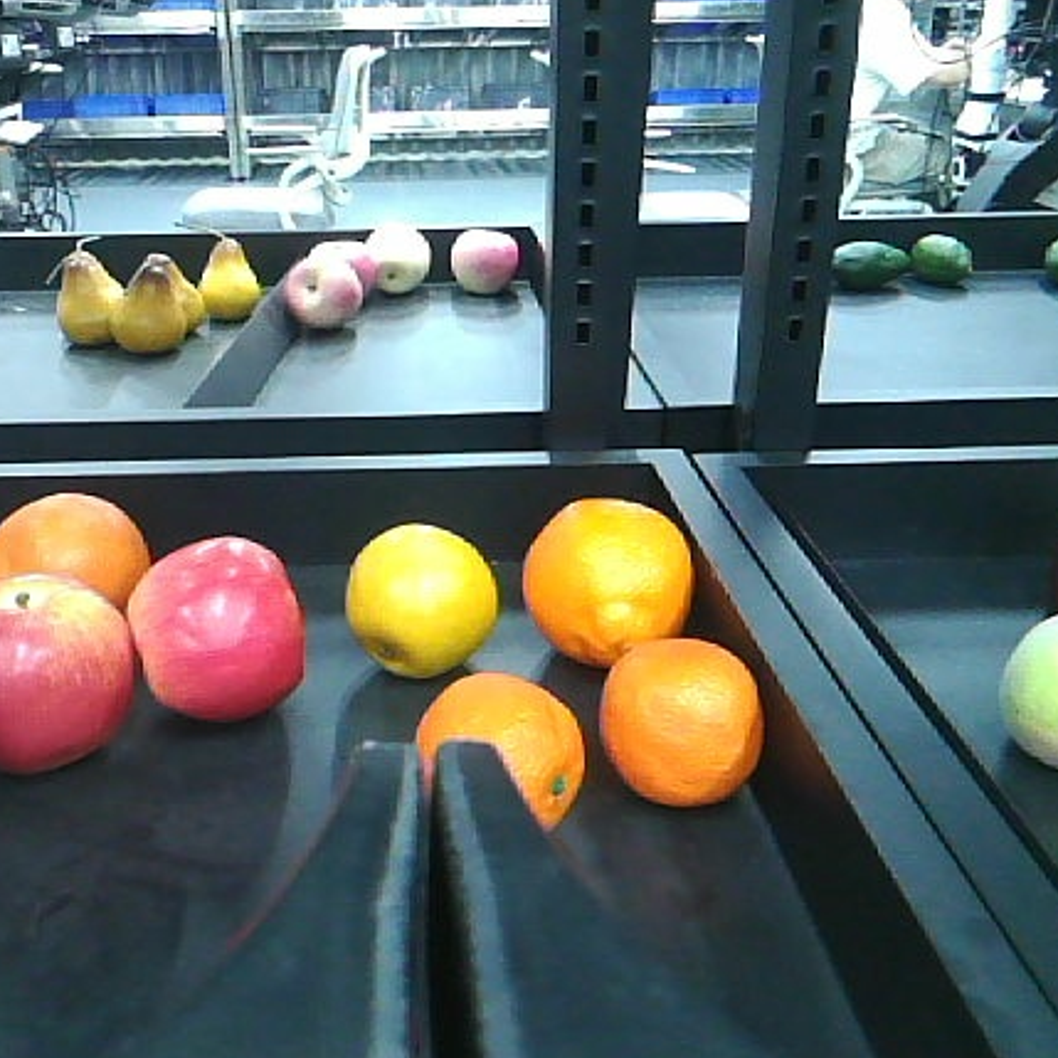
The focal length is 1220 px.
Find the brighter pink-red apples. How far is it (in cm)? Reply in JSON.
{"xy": [30, 672], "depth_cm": 56.2}
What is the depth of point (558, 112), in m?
0.748
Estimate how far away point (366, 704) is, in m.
0.655
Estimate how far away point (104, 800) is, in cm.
57.8
